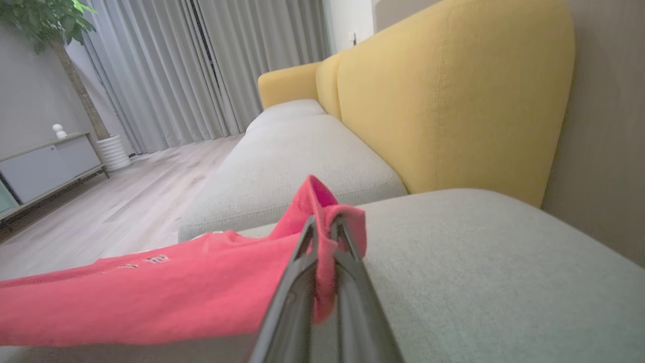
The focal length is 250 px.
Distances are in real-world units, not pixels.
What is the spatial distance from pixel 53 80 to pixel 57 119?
414mm

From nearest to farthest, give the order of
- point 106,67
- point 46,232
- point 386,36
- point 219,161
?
point 386,36, point 46,232, point 219,161, point 106,67

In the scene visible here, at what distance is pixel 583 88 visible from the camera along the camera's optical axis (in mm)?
462

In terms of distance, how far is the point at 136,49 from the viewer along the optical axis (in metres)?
2.939

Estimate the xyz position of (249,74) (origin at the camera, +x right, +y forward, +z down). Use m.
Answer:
(-0.957, 3.194, -1.650)

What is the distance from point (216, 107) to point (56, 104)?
160.7 cm

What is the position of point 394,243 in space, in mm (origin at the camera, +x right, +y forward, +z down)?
(90, 312, 52)

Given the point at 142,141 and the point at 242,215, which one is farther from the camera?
the point at 142,141

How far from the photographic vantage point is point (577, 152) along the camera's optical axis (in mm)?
499

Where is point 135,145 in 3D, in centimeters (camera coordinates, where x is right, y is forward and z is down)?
(-260.8, 338.9, -78.2)

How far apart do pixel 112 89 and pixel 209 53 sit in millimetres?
1347

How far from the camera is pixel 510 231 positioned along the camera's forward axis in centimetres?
30.7

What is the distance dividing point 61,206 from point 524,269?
9.611 ft

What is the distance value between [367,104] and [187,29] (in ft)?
10.541

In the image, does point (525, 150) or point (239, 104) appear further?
point (239, 104)

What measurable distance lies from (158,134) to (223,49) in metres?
1.452

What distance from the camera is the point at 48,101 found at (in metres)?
2.296

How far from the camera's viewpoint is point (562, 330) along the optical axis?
0.188 meters

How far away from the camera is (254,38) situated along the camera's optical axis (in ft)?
9.943

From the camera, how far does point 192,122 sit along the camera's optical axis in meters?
3.374

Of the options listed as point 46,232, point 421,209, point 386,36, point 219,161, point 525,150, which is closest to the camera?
point 421,209

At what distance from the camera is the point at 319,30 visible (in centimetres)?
307.0

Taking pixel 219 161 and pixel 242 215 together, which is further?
pixel 219 161
